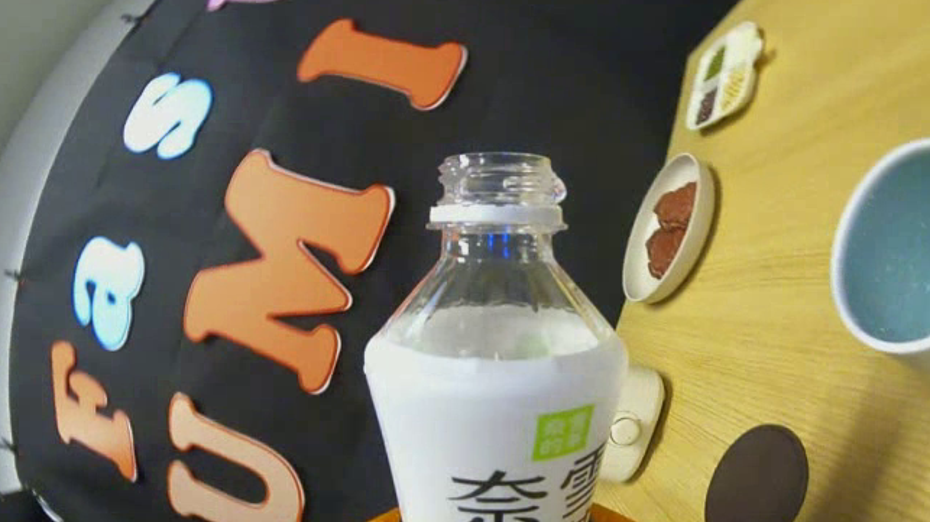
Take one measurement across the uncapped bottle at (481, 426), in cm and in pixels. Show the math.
Physical size ~ 4.9 cm
Edge pixels: (385, 445), (618, 400)
Apparent size = sqrt((618 - 385)**2 + (445 - 400)**2) = 237 px
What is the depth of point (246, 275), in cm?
67.3
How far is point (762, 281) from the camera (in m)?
0.322
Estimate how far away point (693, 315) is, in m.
0.413
